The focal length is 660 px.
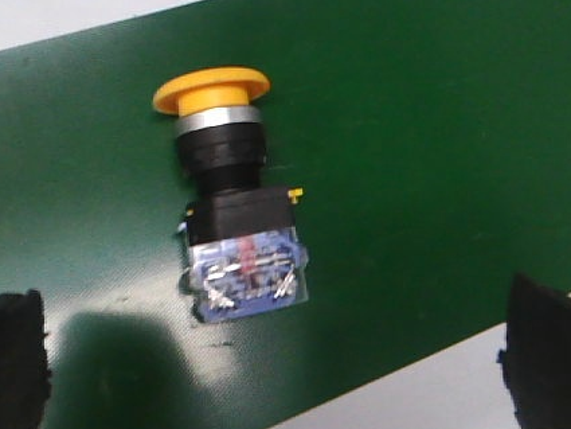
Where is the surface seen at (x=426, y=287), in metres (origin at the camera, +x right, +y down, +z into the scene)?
(0.051, 0.026, 0.241)

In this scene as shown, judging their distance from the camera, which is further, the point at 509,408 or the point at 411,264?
the point at 509,408

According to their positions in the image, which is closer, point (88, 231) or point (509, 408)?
point (88, 231)

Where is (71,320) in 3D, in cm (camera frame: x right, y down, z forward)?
(-6.9, 3.4, 21.4)

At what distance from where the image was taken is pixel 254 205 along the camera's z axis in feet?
0.701

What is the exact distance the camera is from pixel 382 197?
24.4cm

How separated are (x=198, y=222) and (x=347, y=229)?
0.185ft

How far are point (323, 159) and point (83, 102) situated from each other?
0.087 meters

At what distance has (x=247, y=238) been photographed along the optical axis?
8.37 inches

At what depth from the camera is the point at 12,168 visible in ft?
0.716

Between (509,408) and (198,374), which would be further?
(509,408)

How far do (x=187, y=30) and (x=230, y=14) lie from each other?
1.8 centimetres

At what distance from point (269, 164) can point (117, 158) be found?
0.176 ft

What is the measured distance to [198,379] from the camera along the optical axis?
21.9cm

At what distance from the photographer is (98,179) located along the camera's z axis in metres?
0.224

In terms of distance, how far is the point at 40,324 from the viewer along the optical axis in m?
0.098

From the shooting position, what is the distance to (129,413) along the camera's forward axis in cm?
21.3

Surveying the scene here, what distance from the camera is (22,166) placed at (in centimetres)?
21.9

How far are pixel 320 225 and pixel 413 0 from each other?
3.90 inches

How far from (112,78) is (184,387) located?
0.109 metres

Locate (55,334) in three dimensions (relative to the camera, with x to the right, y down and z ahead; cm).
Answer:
(-7.3, 3.8, 21.2)
